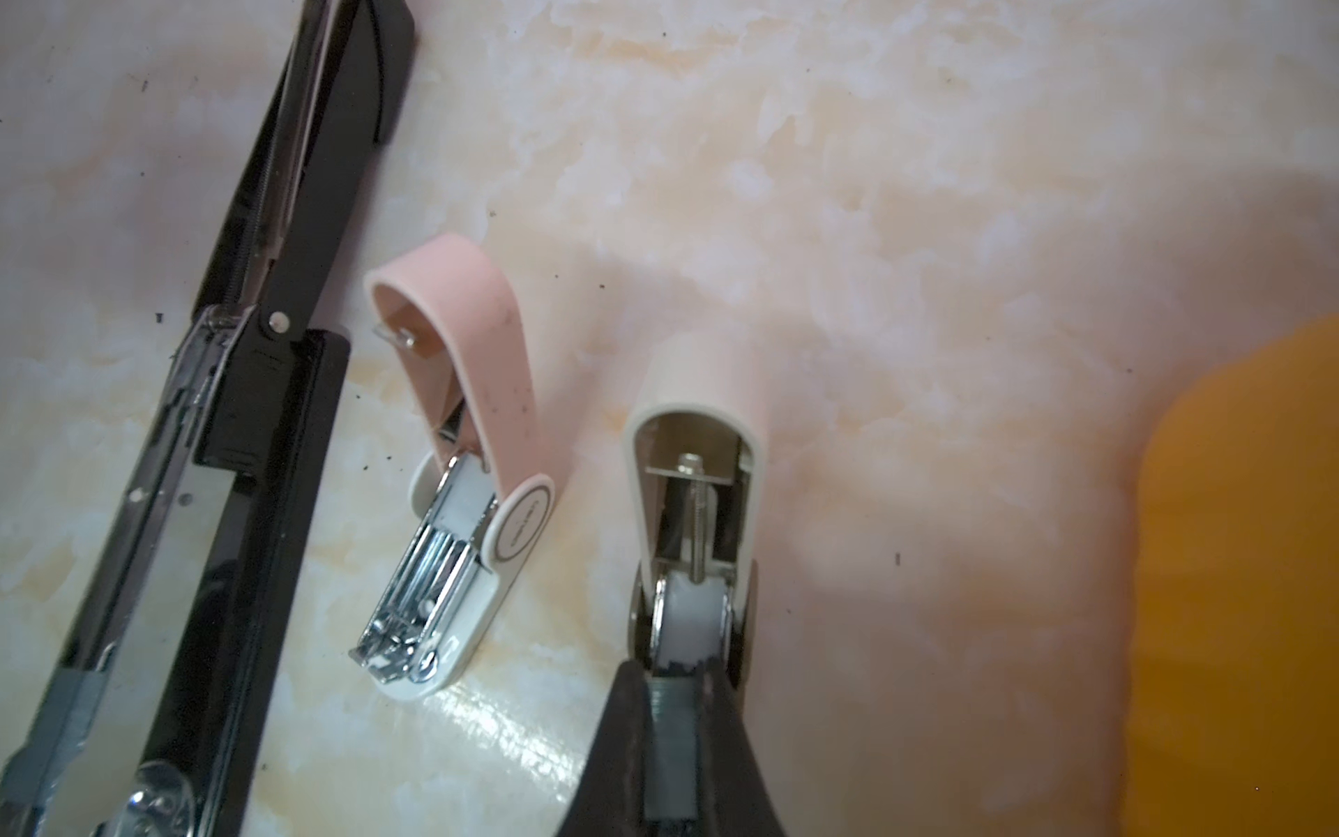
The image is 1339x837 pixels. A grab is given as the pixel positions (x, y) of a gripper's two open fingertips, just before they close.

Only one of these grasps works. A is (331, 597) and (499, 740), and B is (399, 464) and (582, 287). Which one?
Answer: B

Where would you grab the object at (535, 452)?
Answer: [[370, 467], [558, 591]]

